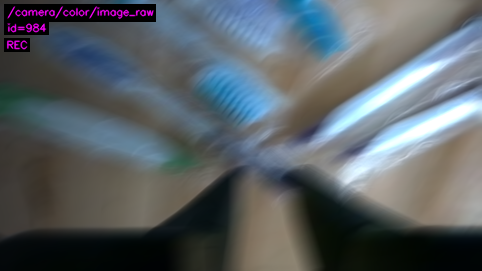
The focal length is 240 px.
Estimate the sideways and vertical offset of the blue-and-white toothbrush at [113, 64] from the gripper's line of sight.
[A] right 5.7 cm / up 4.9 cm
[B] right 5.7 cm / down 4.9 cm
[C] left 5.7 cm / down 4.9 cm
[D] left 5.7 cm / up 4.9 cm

[D]

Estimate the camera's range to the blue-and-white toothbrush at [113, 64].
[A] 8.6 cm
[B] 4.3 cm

[A]

